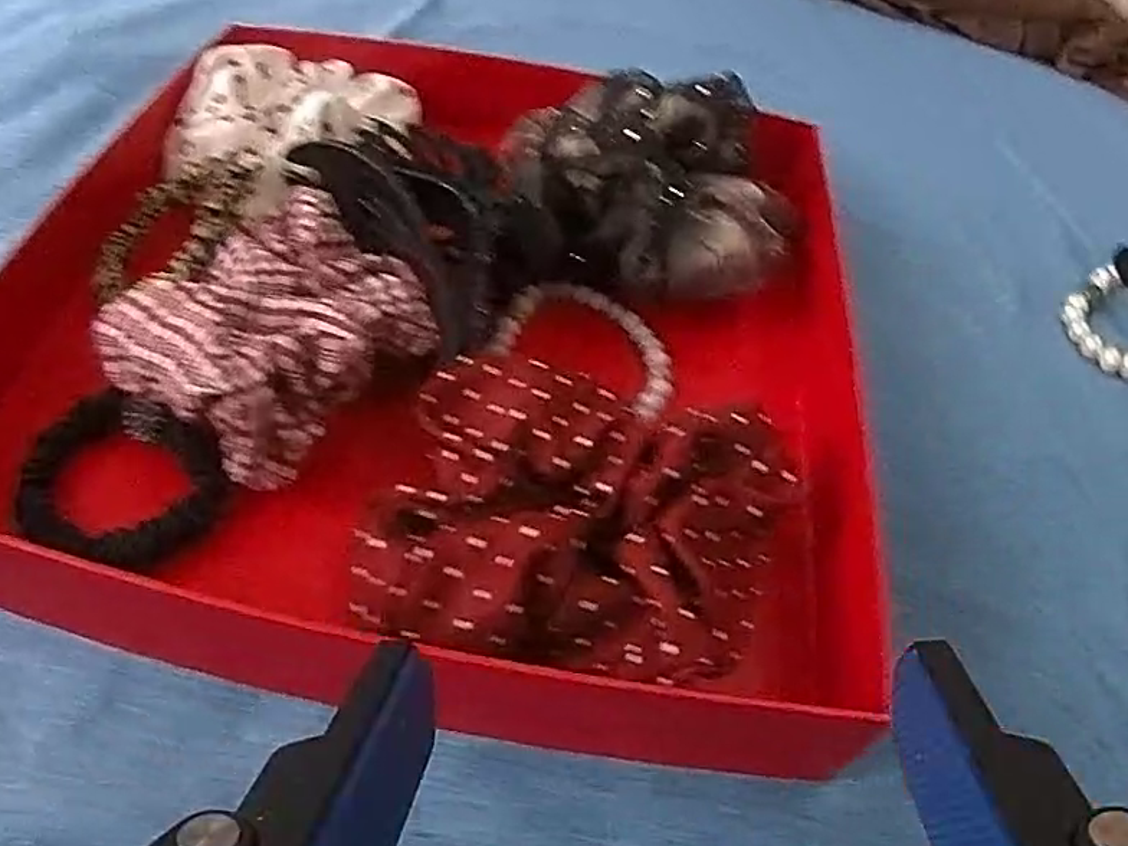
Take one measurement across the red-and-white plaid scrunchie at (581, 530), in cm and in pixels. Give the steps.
Physical span ≈ 8.1 cm
Edges: (431, 443), (770, 557)
Span in pixels = √((770 - 431)² + (557 - 443)²) = 358 px
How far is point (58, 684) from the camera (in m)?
0.157
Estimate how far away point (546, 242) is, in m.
0.248
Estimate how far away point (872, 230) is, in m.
0.343
